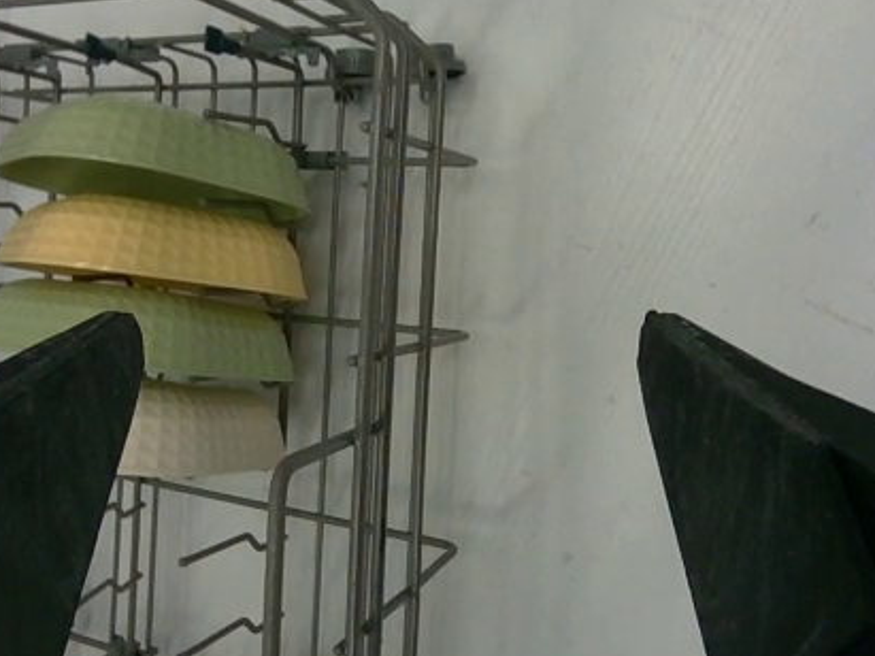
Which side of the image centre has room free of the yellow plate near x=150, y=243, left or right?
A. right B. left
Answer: A.
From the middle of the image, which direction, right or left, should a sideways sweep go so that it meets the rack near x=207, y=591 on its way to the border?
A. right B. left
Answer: B.
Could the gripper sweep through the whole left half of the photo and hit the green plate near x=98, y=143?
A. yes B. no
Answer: A.
